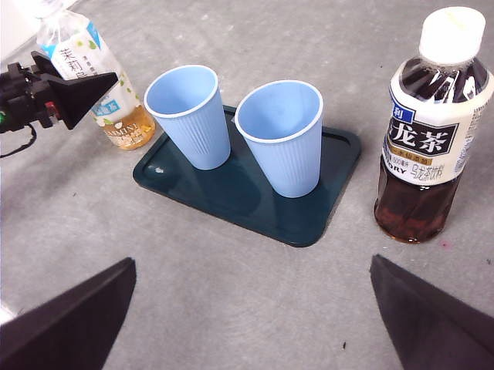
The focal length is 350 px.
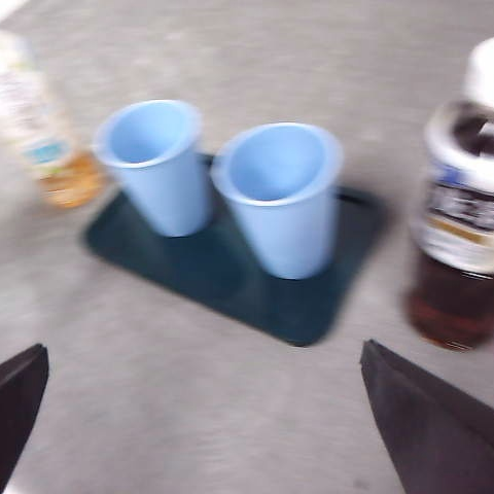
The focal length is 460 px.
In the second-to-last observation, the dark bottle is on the right.
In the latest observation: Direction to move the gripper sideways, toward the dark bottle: right.
